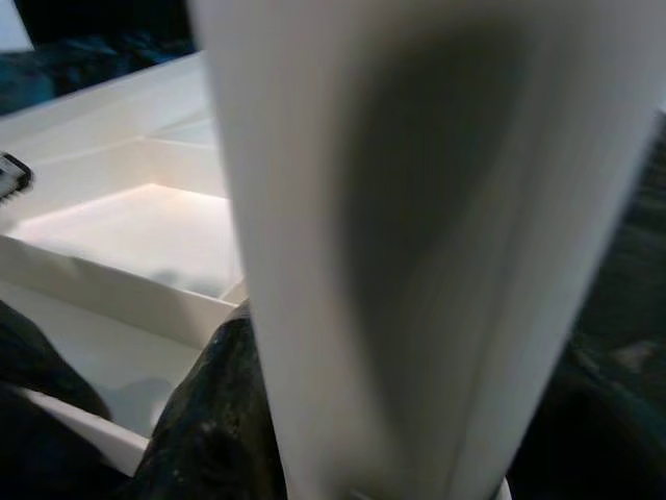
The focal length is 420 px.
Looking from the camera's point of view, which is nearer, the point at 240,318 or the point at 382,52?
the point at 382,52

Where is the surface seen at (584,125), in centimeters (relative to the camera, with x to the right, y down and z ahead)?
(3.9, -1.9, 6.5)

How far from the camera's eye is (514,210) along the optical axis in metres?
0.063

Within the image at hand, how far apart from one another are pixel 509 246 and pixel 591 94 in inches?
1.02

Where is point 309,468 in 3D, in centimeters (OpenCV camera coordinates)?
(-0.4, 3.2, 6.0)

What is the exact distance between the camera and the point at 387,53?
0.163ft

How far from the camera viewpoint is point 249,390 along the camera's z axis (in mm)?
61

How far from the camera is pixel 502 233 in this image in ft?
0.202

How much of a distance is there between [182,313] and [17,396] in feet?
0.287

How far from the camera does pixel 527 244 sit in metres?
0.068

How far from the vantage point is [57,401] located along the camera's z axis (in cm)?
11.6

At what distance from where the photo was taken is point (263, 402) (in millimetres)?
61

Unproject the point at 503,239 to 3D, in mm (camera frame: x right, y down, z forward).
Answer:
(25, -1, 62)

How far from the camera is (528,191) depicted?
6.6 cm

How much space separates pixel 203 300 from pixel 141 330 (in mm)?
58

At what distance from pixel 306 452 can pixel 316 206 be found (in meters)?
0.035

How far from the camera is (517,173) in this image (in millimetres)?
61

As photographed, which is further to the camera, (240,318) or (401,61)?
(240,318)
